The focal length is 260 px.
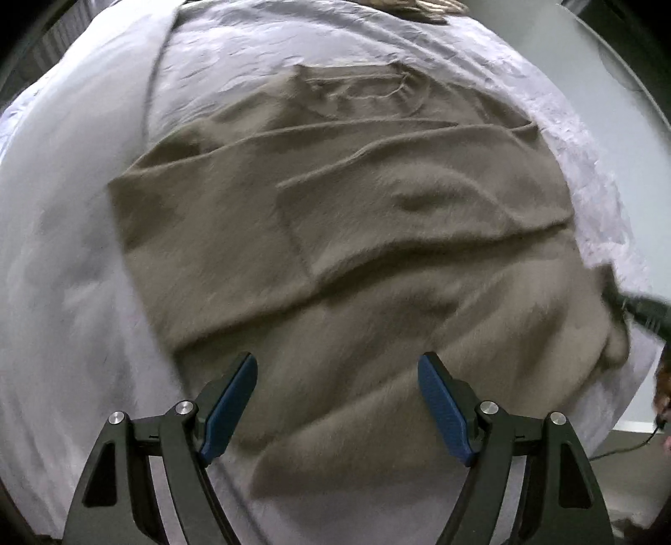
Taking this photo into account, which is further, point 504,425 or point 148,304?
point 148,304

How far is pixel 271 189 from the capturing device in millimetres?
168

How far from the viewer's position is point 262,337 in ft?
0.488

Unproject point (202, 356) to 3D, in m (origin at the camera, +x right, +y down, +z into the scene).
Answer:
(-0.084, 0.043, 0.141)

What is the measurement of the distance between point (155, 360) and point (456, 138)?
31.7cm

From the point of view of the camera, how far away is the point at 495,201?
0.195 metres

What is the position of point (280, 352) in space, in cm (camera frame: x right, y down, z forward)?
(-3.4, 3.9, 14.8)

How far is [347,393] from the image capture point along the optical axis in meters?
0.147

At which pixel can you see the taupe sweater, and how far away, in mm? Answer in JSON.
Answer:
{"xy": [357, 251], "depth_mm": 167}

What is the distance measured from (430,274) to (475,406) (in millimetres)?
110

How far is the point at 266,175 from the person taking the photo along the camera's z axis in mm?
170

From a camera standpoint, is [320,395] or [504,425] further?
[320,395]

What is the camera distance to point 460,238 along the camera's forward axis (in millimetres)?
175

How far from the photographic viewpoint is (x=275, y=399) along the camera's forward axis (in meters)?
0.142

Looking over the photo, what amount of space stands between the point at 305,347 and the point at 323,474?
8.3 cm

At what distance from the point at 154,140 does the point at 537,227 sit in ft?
1.230

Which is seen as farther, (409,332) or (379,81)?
(379,81)

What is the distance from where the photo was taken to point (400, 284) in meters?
0.166
